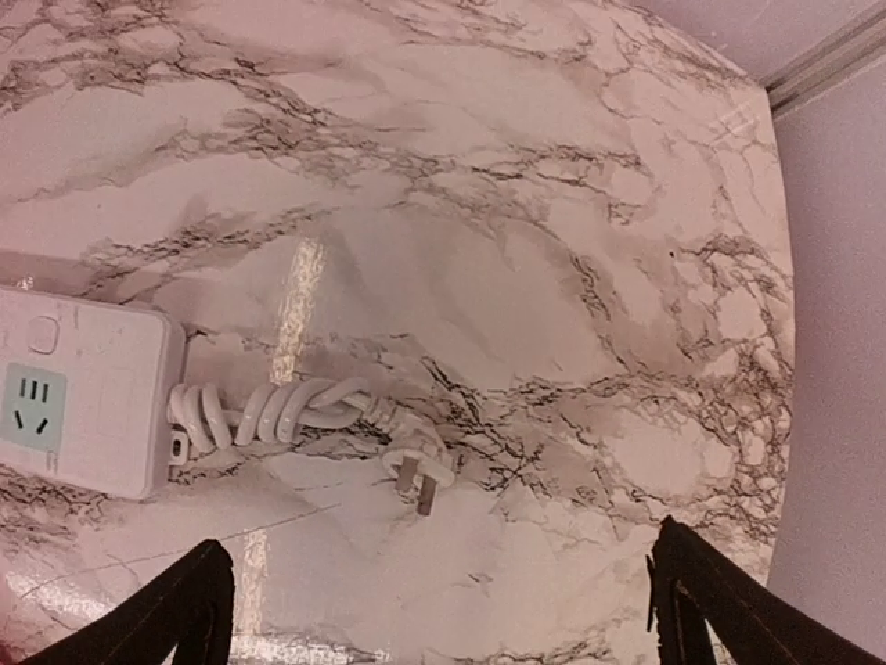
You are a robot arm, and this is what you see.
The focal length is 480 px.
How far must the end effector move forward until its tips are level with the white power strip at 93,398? 7.1 centimetres forward.
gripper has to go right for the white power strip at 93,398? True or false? false
